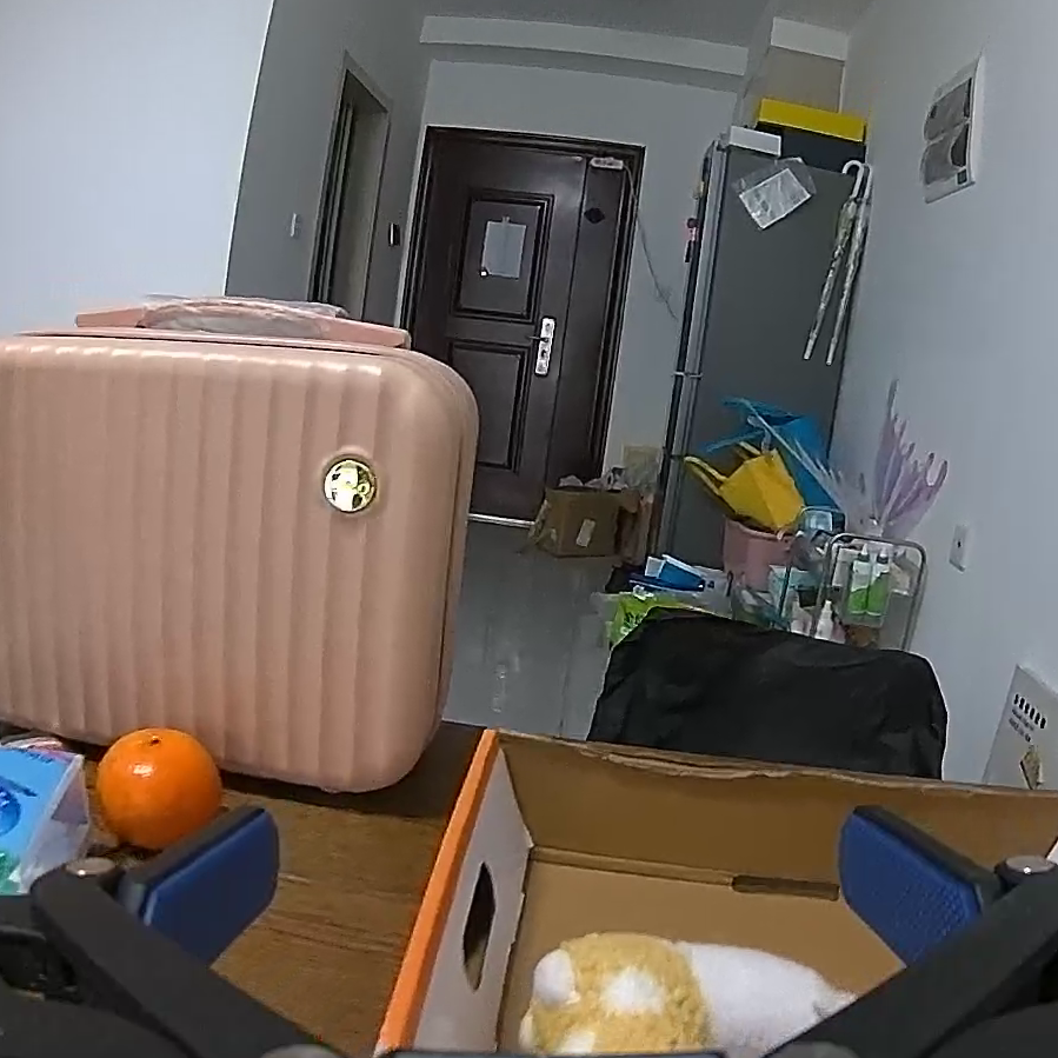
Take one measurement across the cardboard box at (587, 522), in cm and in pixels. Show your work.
Actual size ≈ 41.6 cm
Endpoints: (535, 519), (621, 525)
Size in the image = √((621 - 535)² + (525 - 519)²) = 86 px
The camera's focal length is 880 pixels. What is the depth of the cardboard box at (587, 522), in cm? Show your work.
Distance = focal length × actual size / size in the image = 880 × 41.6 / 86 = 425.7 cm
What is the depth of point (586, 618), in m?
3.43
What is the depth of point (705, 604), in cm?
273.7
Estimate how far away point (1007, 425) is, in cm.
157.6
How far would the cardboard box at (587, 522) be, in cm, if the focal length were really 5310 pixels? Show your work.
Distance = focal length × actual size / size in the image = 5310 × 41.6 / 86 = 2568.6 cm
